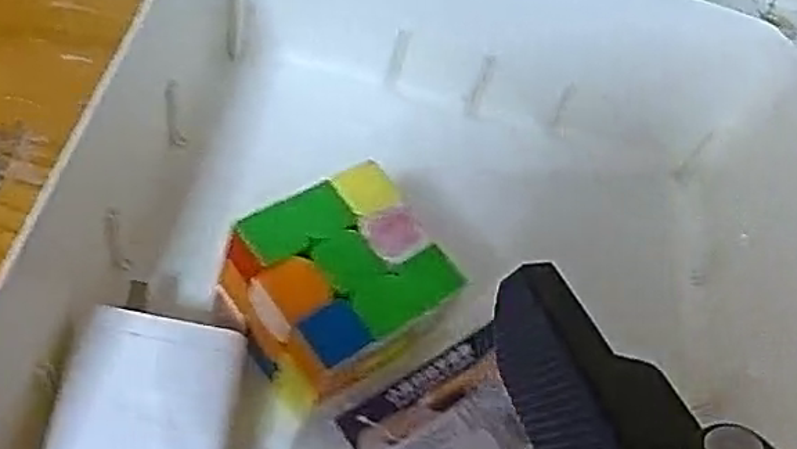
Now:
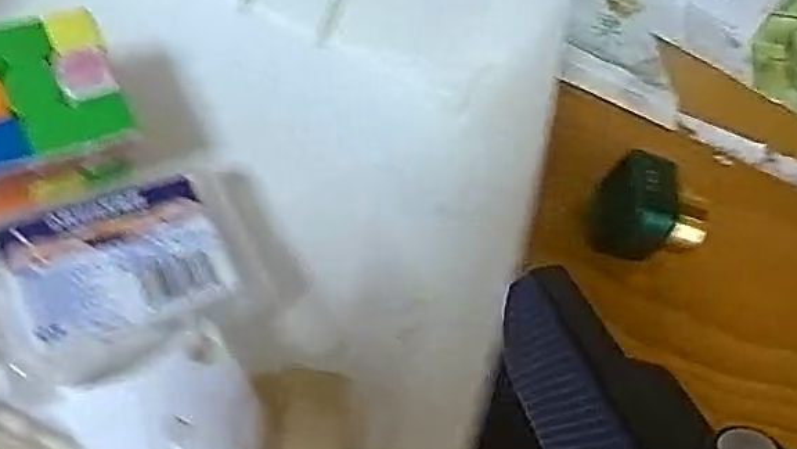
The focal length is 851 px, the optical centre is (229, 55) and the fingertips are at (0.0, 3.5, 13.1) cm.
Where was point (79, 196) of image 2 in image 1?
[409, 361]
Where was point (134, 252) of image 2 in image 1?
[479, 407]
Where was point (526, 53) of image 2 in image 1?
[763, 116]
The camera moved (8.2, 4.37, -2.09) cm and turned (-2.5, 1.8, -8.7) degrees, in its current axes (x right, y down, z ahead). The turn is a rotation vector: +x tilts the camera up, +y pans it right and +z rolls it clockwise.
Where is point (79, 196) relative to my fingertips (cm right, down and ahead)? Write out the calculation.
Same point in image 1: (409, 361)
Lens distortion: significant, but it mostly cancels in the depth
Without the rotation = (409, 361) rotated by (2.5, -1.8, 8.7) degrees = (334, 339)
Shift in x = 334 - 79 = 255 px
Pixels from centre = 334 - 229 = 105 px
Depth = (focal length * move right - pixels from centre * move ahead) / shift = (851 * 8.2 - 105 * (-2.09)) / 255 = (6978.2 - (-219.45)) / 255 = 7197.65 / 255 = 28.2 cm
Right of the camera ~ -5.1 cm
Down from the camera ~ 4.8 cm
Offset = (right, down, depth) - fingertips = (-5.1, 4.8, 28.2) - (0.0, 3.5, 13.1) = (-5.1, 1.3, 15.1) cm
Would closing now pinch that exact spot? no
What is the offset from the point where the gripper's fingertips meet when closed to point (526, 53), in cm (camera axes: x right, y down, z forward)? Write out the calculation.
Same point in image 1: (763, 116)
Lens distortion: too large to triangulate
Estimated depth ~ 31.5 cm
Right of the camera ~ 11.5 cm
Down from the camera ~ -0.1 cm
Offset = (right, down, depth) - fingertips = (11.5, -0.1, 31.5) - (0.0, 3.5, 13.1) = (11.5, -3.6, 18.4) cm
Would closing now pinch that exact spot? no
